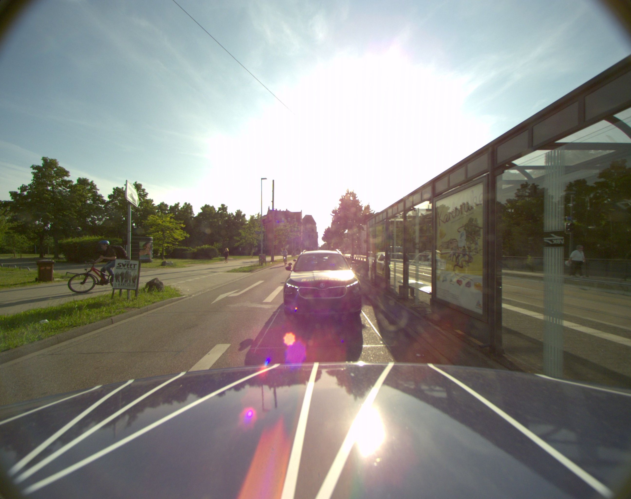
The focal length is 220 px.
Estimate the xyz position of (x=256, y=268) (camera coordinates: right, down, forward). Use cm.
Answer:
(-519, 139, 1917)

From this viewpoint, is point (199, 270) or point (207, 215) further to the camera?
point (207, 215)

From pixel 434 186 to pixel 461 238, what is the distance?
1.14m

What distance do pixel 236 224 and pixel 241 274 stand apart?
155 ft

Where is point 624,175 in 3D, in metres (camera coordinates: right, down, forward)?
(3.90, -0.96, 2.80)

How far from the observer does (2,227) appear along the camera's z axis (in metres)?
16.3

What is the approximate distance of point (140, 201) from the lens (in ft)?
134

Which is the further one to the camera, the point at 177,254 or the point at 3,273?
the point at 177,254

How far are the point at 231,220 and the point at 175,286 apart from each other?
161 ft

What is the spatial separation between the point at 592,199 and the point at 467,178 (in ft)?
88.4

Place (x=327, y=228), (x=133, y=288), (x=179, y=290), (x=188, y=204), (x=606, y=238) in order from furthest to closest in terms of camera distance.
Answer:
(x=188, y=204), (x=327, y=228), (x=606, y=238), (x=179, y=290), (x=133, y=288)

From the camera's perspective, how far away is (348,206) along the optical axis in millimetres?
16537

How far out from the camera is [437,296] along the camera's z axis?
3774 millimetres

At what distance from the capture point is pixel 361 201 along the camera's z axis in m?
17.5

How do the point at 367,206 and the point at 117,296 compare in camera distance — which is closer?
the point at 117,296

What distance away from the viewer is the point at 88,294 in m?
7.48

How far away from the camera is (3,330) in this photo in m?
4.42

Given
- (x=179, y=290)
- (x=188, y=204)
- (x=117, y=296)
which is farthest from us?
(x=188, y=204)

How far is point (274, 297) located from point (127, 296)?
16.0 feet

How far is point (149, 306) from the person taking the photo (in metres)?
6.51

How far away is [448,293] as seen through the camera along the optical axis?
3511 mm

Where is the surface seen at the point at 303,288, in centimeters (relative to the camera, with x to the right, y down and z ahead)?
(-27, 75, 465)

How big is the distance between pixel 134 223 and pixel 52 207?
10.4m
